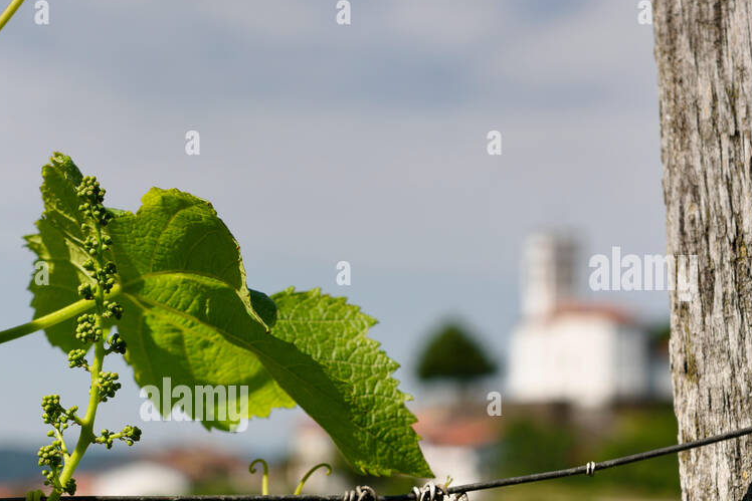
**Question:** Which is largest, the green grape leaf at (227, 327) or the grape flower cluster at (88, 341)?
**Answer:** green grape leaf

